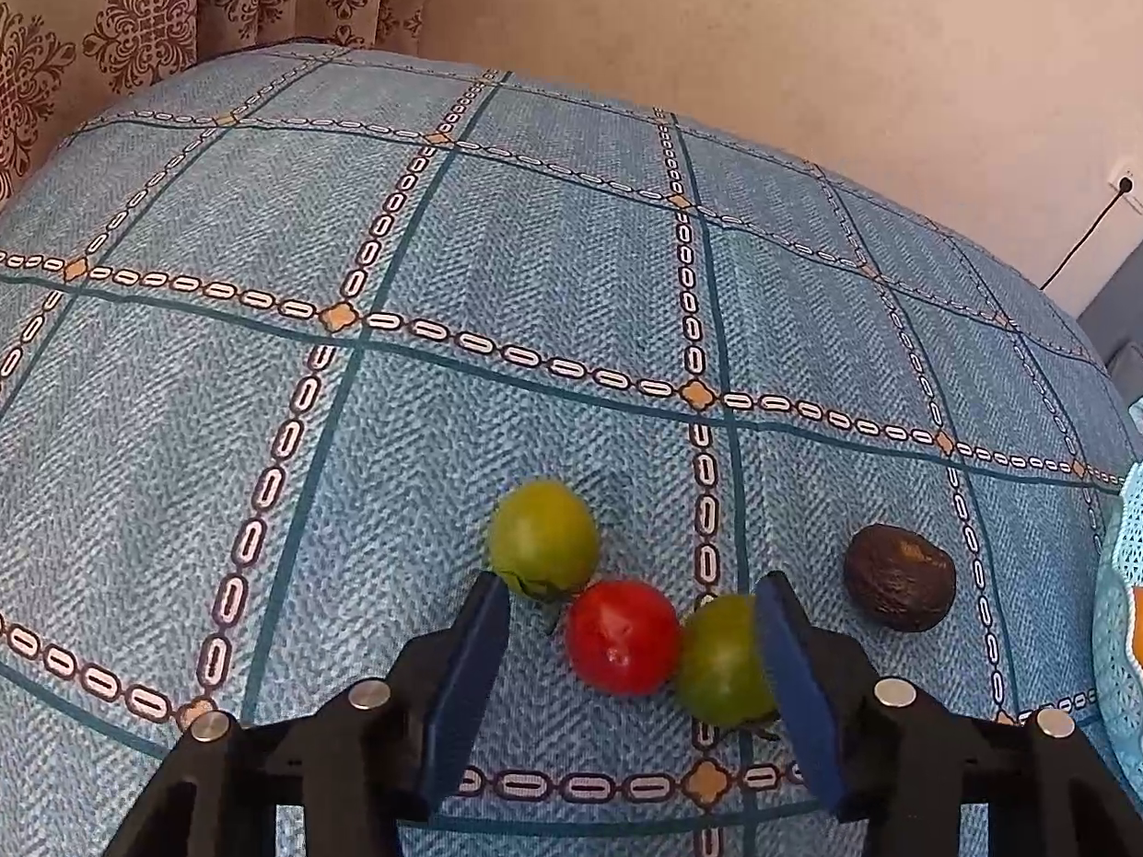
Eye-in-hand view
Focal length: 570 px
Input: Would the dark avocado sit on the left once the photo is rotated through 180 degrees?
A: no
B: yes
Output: B
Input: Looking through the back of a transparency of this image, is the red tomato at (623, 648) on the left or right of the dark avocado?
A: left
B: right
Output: B
